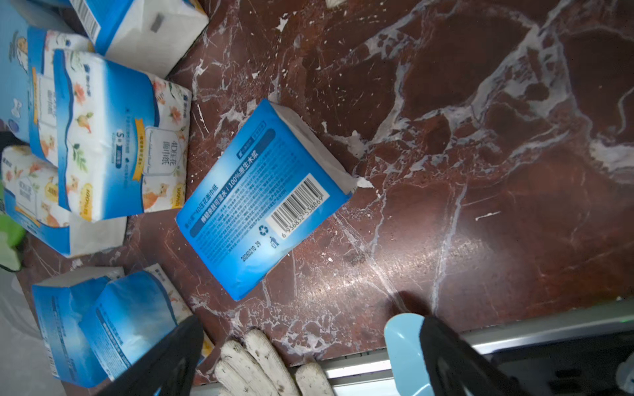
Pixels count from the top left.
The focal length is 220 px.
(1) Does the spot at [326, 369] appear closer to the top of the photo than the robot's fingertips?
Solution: no
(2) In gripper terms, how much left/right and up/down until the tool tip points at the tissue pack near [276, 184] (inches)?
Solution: left 1.0, up 1.0
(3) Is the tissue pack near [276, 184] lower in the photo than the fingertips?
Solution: no
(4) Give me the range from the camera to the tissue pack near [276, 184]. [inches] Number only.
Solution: 6.3
